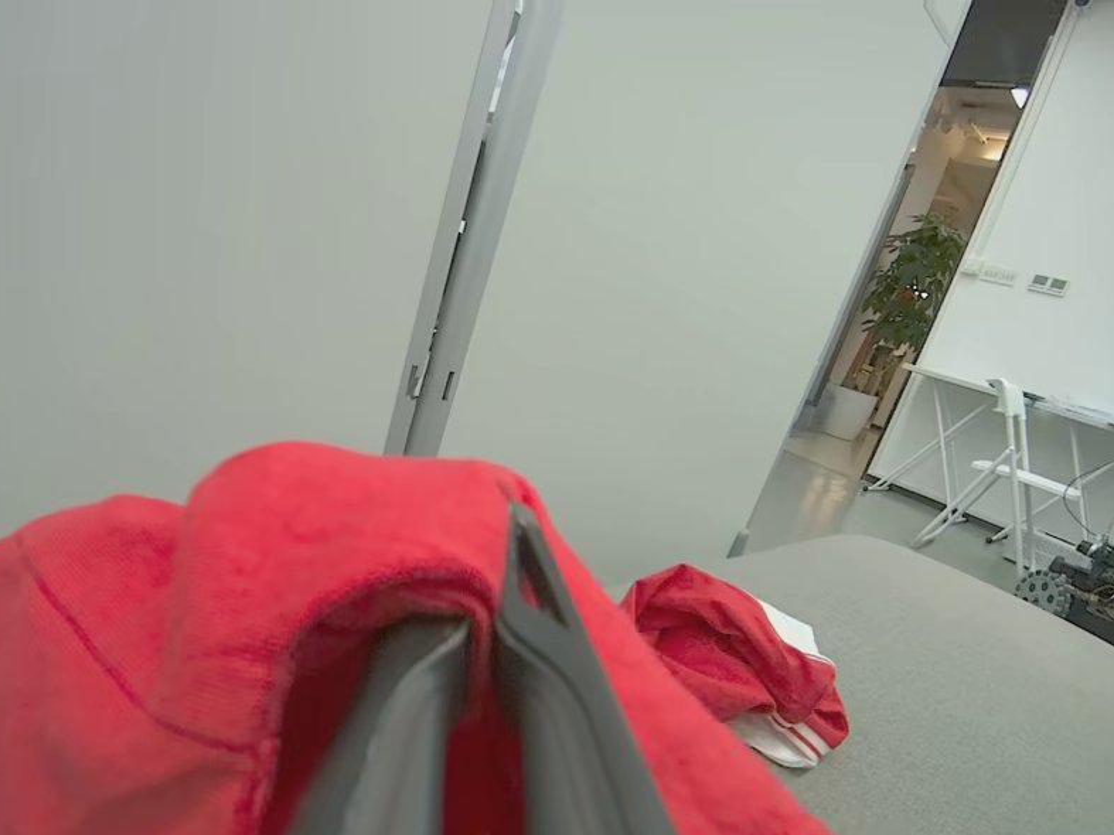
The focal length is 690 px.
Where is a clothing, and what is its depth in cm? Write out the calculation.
Location: (738, 651)
Edges: (653, 575), (840, 741)
Size in the image = √((840 - 653)² + (741 - 575)²) = 250 px
True size ≈ 17.3 cm
Distance from the camera = focal length · true size / size in the image = 690 · 17.3 / 250 = 47.7 cm
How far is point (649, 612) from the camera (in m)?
0.514
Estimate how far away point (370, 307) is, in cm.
67.4
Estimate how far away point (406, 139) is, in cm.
62.0
